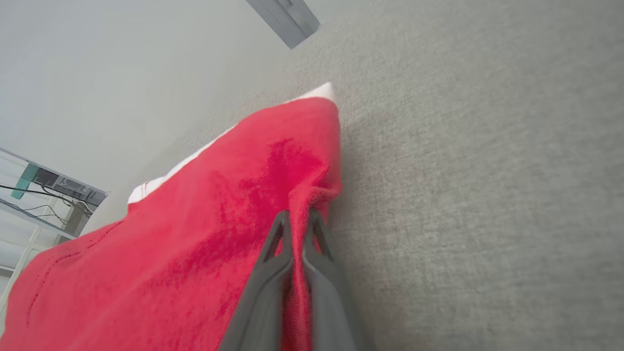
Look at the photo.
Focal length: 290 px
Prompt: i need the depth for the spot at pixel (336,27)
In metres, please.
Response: Maybe 0.253 m.

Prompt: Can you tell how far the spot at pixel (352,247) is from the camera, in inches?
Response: I'd say 4.7 in.

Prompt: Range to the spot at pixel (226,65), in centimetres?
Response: Maybe 59.6 cm.

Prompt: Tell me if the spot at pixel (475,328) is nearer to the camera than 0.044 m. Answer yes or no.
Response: No

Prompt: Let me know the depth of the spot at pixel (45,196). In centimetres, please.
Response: That's 141.7 cm.

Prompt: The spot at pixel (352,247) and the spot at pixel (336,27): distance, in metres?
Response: roughly 0.206 m

